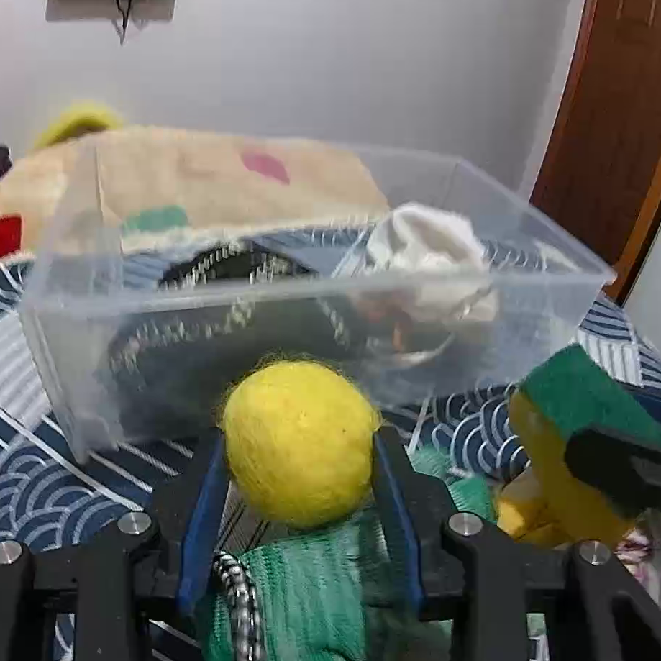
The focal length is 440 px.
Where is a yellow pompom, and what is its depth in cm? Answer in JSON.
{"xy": [299, 427], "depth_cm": 11.0}
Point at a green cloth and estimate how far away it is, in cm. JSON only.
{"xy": [331, 621], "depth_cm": 10.0}
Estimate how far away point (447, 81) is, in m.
1.647
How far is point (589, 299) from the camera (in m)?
0.193
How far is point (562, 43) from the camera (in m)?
1.705
